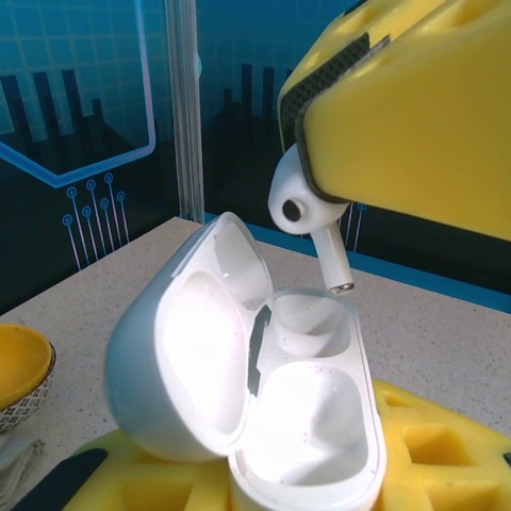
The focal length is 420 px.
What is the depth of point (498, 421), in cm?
46.3
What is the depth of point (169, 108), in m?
0.772
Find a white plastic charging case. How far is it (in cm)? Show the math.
Location: (225, 367)
Edges: (140, 295), (382, 477)
Size in pixels = √((382 - 140)² + (477 - 295)²) = 303 px
True size ≈ 4.0 cm
Distance from the camera = focal length · true size / size in pixels = 420 · 4.0 / 303 = 5.5 cm
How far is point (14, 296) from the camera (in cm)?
58.4
